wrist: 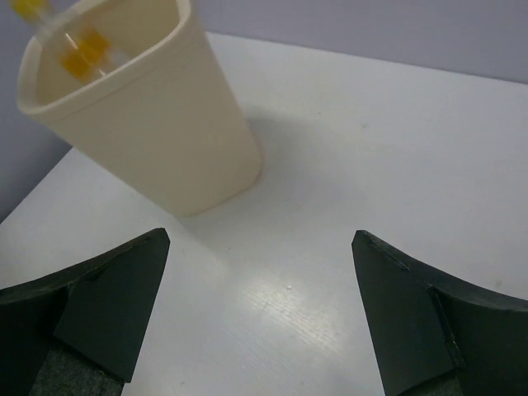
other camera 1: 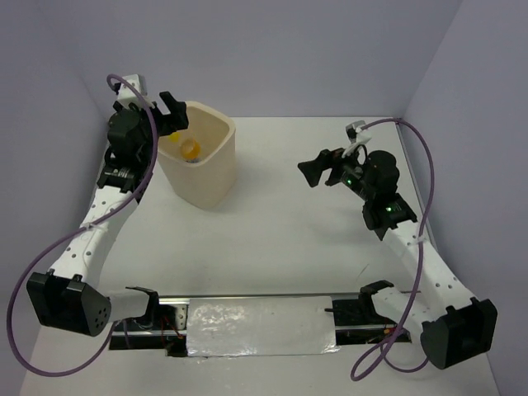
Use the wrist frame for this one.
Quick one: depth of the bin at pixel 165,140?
0.371 meters
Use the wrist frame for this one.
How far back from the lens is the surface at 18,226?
0.644 meters
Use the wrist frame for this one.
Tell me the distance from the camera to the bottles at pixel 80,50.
0.423 meters
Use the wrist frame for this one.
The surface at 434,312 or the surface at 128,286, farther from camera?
the surface at 128,286
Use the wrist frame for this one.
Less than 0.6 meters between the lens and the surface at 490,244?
yes
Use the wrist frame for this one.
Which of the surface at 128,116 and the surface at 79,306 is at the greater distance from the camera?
the surface at 128,116
